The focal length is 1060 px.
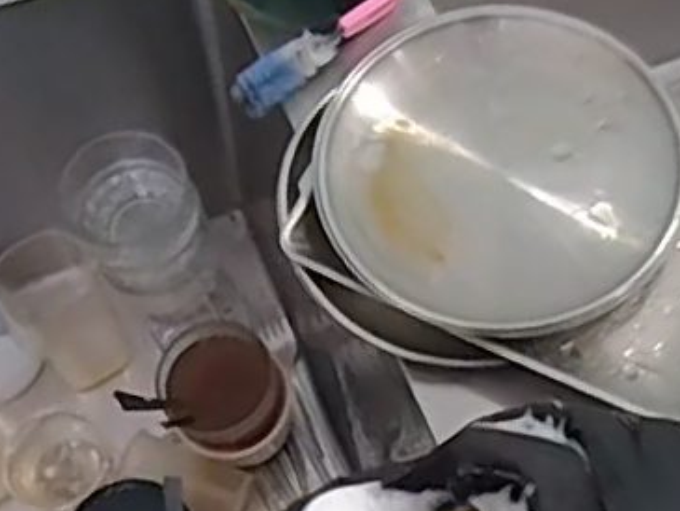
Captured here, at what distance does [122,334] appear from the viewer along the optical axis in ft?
2.634

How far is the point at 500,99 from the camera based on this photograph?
513 millimetres

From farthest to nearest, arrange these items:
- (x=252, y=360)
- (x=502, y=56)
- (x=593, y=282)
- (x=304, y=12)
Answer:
(x=252, y=360), (x=304, y=12), (x=502, y=56), (x=593, y=282)

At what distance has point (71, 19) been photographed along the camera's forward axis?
0.779 m

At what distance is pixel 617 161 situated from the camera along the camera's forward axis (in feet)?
1.619

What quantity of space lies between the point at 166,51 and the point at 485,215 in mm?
356

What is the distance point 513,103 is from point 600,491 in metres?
0.301

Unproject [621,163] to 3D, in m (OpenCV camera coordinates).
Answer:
(0.131, -0.043, 0.493)

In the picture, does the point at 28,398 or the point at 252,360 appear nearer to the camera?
the point at 252,360

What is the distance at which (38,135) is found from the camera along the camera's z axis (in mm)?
780

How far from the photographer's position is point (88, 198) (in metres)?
0.722

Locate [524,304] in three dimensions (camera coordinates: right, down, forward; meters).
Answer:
(0.081, 0.022, 0.465)

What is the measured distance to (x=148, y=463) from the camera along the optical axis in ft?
2.368

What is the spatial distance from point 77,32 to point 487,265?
42.7 cm

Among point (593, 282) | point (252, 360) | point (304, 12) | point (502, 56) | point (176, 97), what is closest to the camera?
point (593, 282)

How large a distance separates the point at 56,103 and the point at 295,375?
0.871 feet

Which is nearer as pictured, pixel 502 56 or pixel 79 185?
pixel 502 56

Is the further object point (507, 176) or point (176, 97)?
point (176, 97)

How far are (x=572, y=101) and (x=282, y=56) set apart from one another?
149mm

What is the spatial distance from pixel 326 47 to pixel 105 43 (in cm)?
28.5

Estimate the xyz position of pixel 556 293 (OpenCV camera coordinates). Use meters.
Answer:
(0.095, 0.017, 0.467)

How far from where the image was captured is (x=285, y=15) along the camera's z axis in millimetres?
572

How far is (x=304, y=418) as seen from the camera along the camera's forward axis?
0.761m
